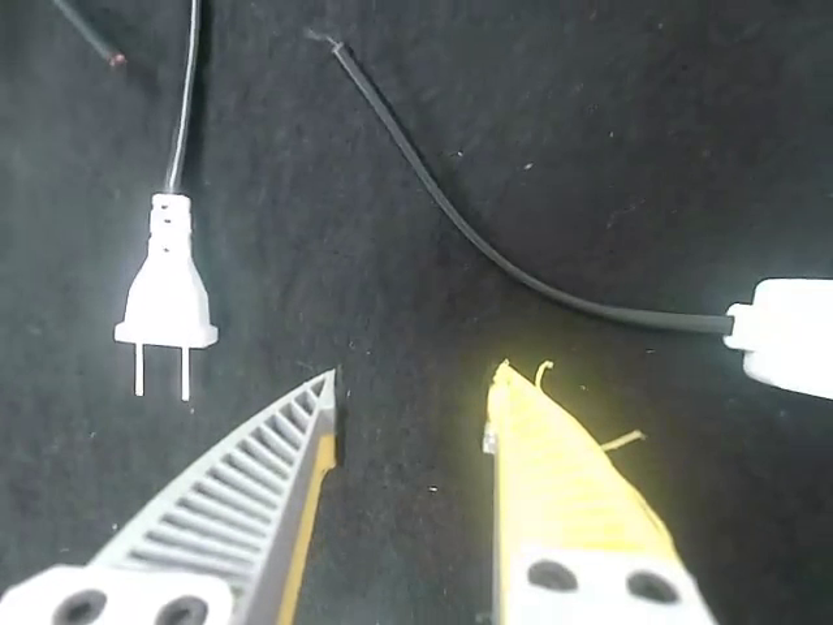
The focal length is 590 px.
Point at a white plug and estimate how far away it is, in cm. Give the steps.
Location: (165, 313)
Edges: (131, 287), (208, 309)
Span in the image = √((208 − 131)² + (309 − 287)²) = 80 px
Actual span ≈ 2.0 cm
Distance = focal length × actual span / span in the image = 590 × 2.0 / 80 = 14.8 cm
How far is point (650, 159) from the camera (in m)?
0.161
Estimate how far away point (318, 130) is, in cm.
16.3
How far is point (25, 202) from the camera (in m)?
0.166
